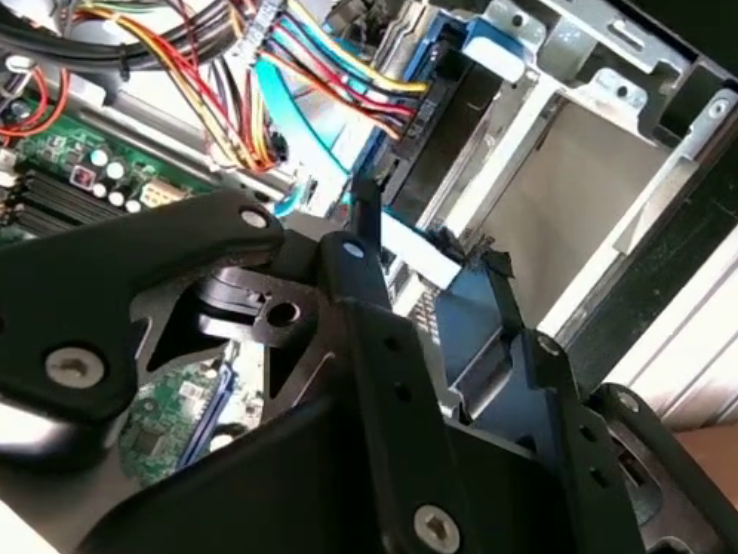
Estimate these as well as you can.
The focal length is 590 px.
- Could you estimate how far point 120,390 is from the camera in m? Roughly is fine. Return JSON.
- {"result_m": 0.07}
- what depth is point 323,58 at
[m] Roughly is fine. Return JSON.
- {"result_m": 0.15}
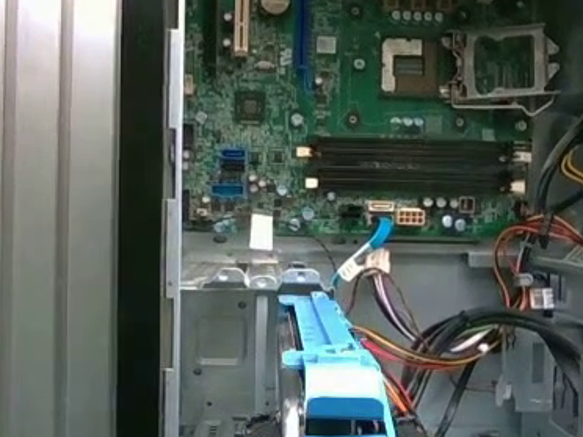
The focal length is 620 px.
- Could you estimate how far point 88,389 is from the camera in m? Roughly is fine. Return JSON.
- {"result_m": 0.44}
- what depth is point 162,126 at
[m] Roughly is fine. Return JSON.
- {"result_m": 0.27}
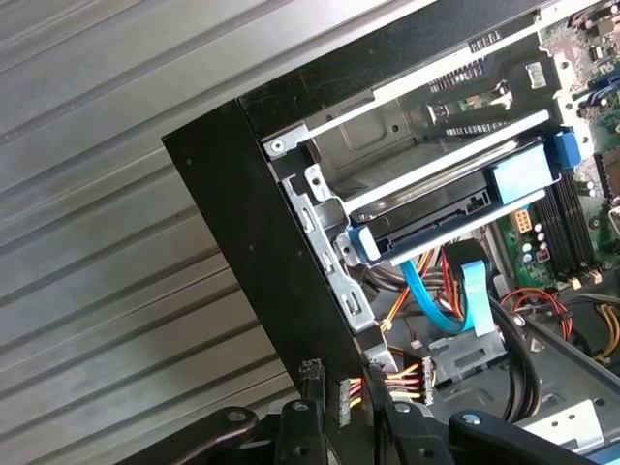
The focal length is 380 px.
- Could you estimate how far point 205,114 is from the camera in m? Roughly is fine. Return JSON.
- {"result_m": 0.15}
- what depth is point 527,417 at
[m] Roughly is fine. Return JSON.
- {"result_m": 0.24}
